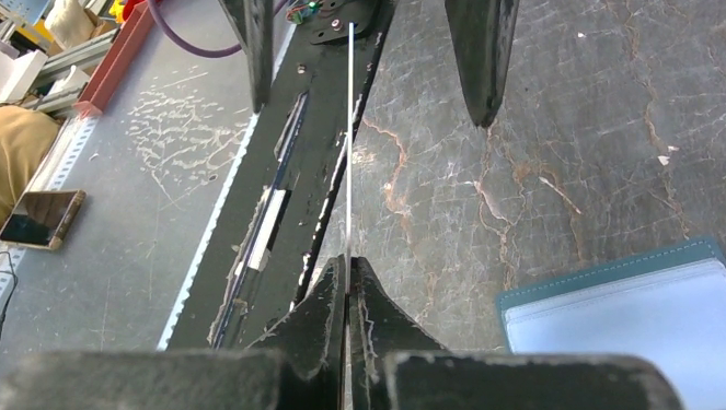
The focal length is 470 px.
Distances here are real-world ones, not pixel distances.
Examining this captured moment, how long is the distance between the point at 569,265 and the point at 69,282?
0.493 m

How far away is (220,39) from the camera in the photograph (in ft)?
1.913

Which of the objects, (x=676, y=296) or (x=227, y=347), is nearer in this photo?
(x=676, y=296)

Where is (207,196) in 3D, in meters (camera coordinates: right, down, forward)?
(-0.145, -0.008, 0.439)

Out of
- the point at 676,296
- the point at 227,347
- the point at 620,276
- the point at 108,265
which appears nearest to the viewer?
the point at 676,296

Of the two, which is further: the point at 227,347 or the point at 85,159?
the point at 85,159

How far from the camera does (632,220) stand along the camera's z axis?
0.243 metres

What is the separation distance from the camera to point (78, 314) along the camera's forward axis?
45.9cm

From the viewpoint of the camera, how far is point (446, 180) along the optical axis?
31.3cm

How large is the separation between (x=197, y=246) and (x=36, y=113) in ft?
1.750

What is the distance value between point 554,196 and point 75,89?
750mm

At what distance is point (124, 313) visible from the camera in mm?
421

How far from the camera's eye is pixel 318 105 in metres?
0.421

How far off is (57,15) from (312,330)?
3290 millimetres

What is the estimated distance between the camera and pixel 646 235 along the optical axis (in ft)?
0.774

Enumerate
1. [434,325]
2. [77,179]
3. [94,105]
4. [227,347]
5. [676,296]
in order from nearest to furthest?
1. [676,296]
2. [434,325]
3. [227,347]
4. [77,179]
5. [94,105]

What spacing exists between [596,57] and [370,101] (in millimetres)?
167

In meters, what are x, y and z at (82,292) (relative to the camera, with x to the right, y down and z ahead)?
(-0.287, 0.090, 0.473)

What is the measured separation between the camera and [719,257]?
0.210 meters

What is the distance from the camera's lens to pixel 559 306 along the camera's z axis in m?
0.231

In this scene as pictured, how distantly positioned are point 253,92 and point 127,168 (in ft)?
1.560

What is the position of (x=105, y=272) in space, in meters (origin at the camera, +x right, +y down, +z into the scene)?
(-0.259, 0.068, 0.468)

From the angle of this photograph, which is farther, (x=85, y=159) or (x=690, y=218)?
(x=85, y=159)
